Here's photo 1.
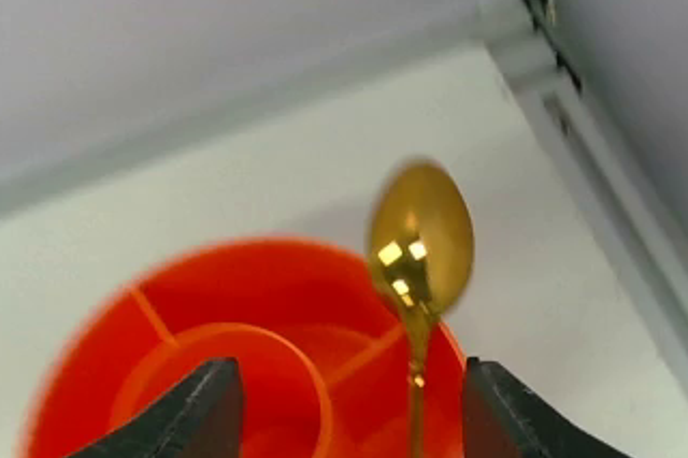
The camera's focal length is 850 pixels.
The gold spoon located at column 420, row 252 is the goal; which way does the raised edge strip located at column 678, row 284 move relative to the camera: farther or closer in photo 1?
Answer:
closer
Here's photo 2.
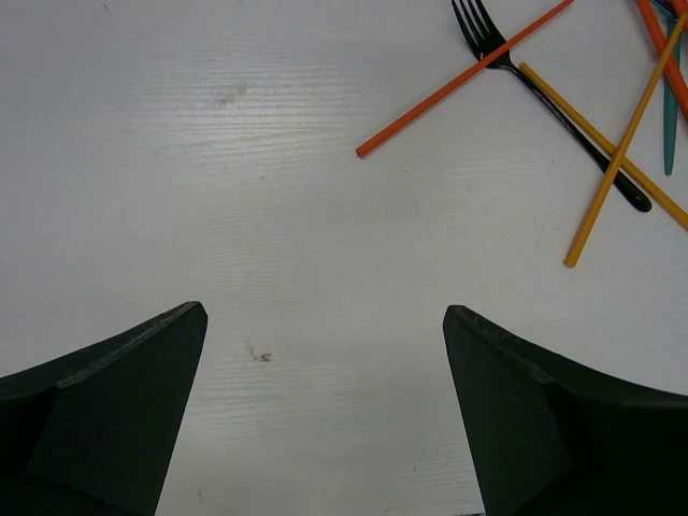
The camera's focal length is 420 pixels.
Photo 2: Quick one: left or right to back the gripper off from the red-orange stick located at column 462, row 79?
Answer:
left
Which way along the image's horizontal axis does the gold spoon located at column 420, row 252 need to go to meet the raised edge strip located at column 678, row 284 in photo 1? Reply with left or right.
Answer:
right
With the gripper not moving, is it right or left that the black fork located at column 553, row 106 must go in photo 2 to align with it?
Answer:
left
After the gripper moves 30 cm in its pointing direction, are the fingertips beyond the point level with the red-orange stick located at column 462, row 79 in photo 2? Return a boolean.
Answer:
true
